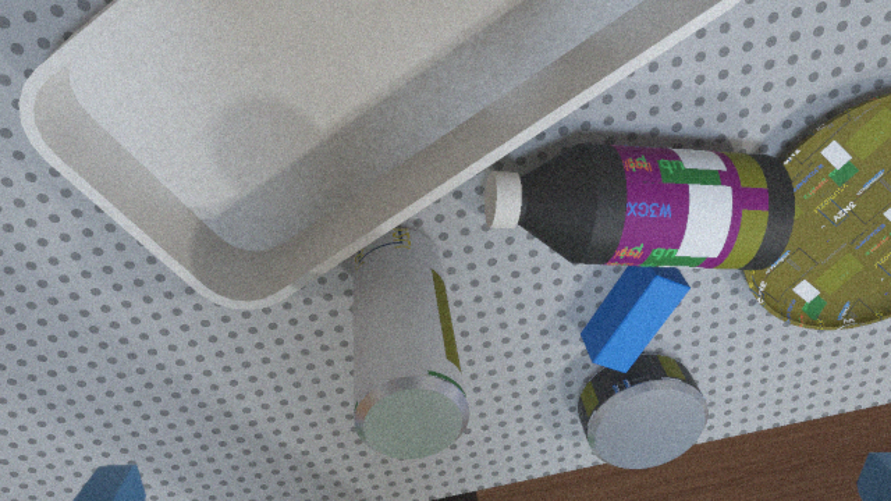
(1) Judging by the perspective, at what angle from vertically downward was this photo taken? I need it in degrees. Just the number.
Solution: 34
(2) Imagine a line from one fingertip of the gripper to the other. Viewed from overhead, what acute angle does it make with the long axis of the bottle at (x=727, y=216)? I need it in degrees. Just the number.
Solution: 7
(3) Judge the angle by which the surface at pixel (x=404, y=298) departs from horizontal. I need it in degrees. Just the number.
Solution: 90
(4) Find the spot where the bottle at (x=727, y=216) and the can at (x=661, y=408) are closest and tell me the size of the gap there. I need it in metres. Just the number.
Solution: 0.10
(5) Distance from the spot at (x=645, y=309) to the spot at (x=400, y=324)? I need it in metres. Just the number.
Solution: 0.17
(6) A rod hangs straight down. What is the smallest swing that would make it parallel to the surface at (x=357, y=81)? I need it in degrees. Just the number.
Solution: 90
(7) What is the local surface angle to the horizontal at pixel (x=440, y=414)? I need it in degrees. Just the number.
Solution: 0
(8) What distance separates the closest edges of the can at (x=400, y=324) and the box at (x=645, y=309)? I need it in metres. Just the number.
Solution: 0.11
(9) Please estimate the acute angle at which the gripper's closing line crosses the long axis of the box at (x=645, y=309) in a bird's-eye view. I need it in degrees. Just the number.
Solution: 64
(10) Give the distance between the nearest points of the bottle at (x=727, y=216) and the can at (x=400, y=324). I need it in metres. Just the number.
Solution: 0.04
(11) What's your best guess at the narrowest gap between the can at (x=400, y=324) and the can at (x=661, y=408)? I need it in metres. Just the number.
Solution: 0.14
